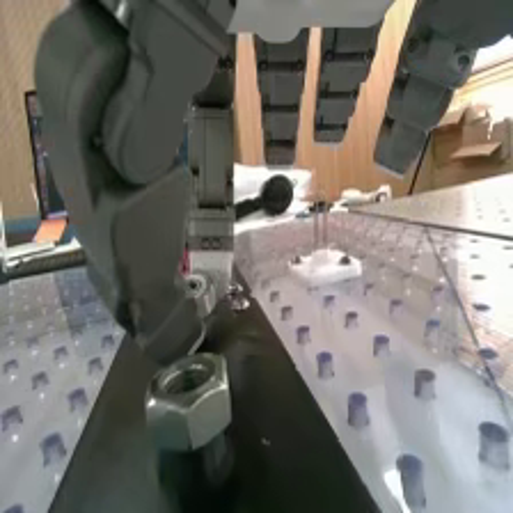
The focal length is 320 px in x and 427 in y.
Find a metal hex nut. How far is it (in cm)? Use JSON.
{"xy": [188, 404], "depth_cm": 6.6}
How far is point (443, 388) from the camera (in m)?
0.10
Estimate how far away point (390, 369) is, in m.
0.11
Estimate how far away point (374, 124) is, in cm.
284.3
